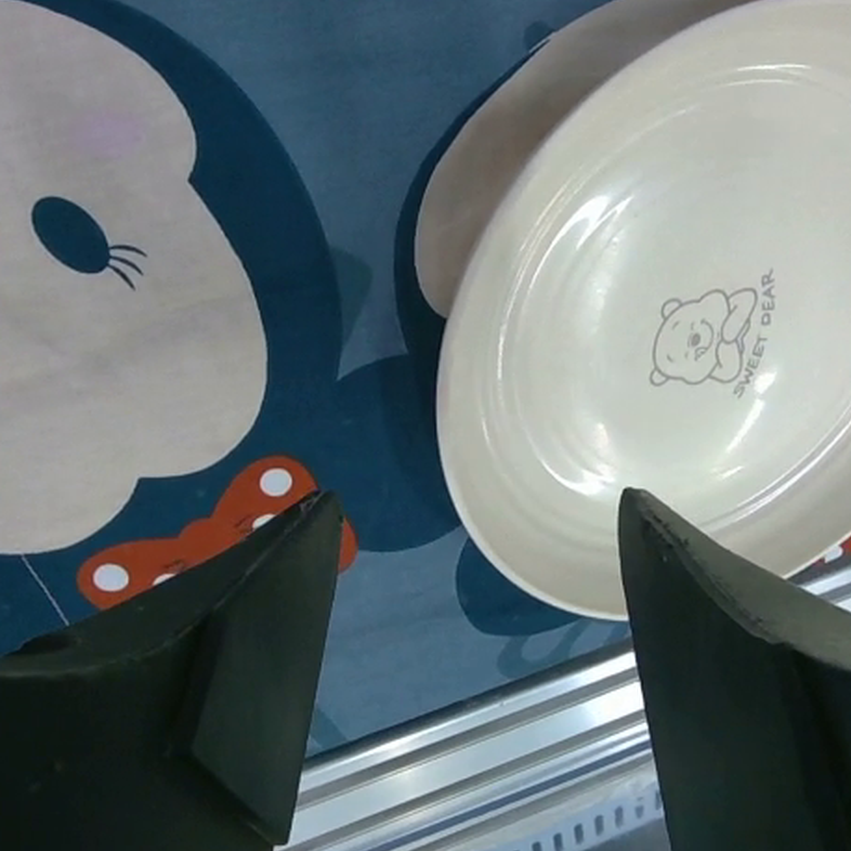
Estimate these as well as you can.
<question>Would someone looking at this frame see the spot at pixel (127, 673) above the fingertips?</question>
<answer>no</answer>
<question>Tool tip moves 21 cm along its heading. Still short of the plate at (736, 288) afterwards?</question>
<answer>no</answer>
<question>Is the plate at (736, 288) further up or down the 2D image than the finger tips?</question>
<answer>up</answer>
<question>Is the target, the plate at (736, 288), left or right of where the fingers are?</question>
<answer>right</answer>
